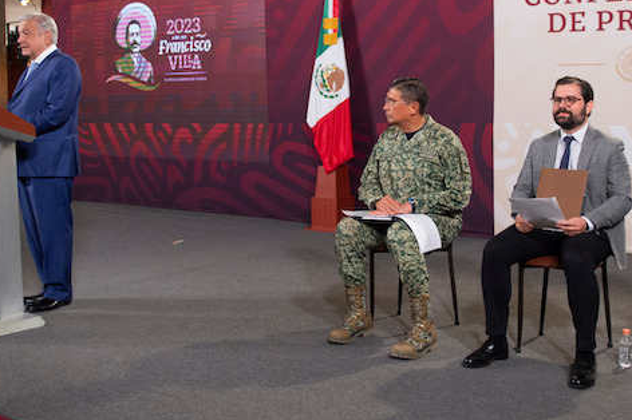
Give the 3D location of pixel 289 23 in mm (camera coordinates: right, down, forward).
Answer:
(-220, -1576, 6964)

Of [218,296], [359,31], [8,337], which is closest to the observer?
[8,337]

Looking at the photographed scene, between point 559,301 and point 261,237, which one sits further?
point 261,237

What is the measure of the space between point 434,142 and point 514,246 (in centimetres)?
58

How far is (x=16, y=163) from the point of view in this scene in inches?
152

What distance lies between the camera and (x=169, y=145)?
785 centimetres

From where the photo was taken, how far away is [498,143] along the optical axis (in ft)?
19.3

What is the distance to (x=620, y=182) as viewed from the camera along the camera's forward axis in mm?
3084

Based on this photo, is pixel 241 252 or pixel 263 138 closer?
pixel 241 252

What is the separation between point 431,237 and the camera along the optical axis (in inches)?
131

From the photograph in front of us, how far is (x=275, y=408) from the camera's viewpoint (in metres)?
2.70

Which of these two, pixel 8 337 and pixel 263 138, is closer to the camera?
pixel 8 337

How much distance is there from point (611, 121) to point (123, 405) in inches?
152

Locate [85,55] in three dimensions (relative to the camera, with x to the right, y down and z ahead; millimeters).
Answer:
(-2298, -1544, 8356)

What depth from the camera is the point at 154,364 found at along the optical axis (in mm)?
3213

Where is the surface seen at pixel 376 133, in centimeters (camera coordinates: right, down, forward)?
(48, -61, 650)

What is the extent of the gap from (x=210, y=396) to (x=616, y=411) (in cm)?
133

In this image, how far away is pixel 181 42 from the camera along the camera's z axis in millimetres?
7637

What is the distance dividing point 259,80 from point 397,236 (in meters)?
4.22

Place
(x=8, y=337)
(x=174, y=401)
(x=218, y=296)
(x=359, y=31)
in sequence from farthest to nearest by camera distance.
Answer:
1. (x=359, y=31)
2. (x=218, y=296)
3. (x=8, y=337)
4. (x=174, y=401)

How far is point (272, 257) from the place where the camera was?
5435 millimetres

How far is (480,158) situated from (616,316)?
2.38 m

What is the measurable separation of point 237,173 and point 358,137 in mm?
1360
